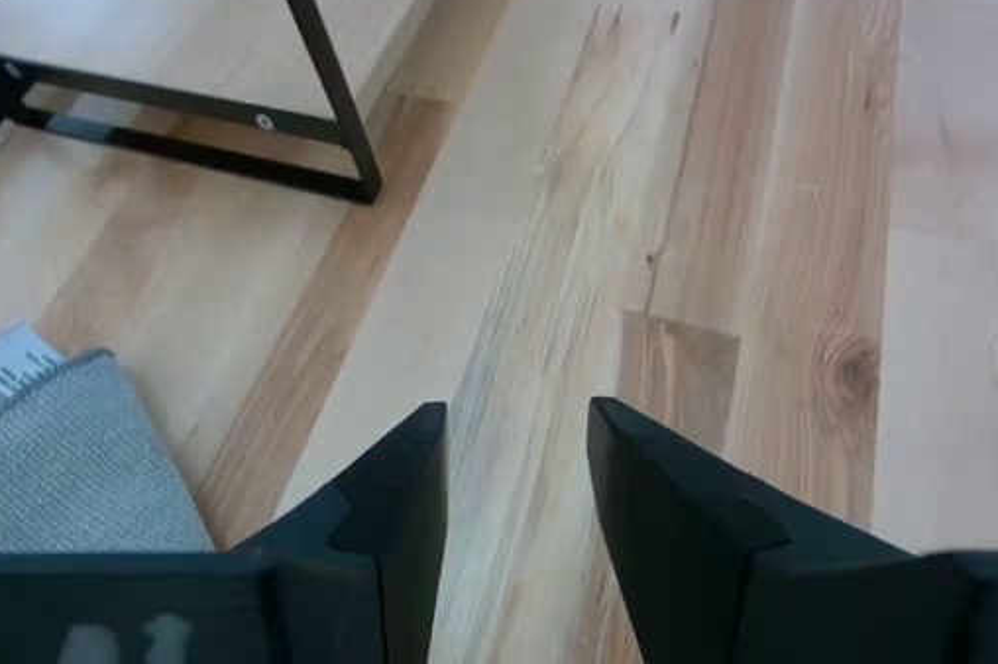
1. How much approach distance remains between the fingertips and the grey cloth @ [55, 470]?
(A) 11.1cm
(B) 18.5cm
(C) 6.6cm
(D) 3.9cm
(C) 6.6cm
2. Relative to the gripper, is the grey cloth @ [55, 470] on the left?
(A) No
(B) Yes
(B) Yes
